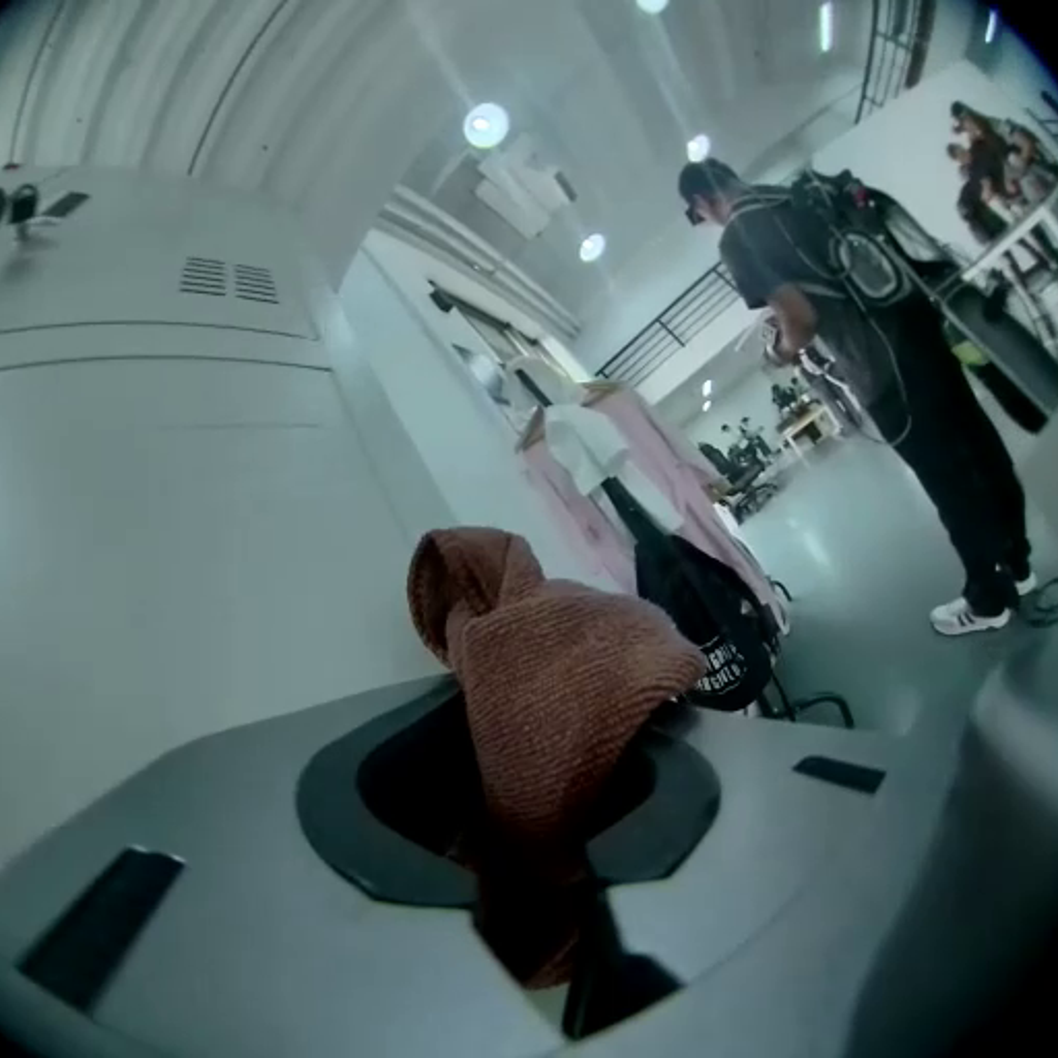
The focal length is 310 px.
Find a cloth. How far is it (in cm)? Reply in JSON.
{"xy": [587, 447], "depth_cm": 75.5}
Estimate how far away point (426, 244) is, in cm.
307.7
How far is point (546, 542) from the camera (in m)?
1.04
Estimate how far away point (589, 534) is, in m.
1.01
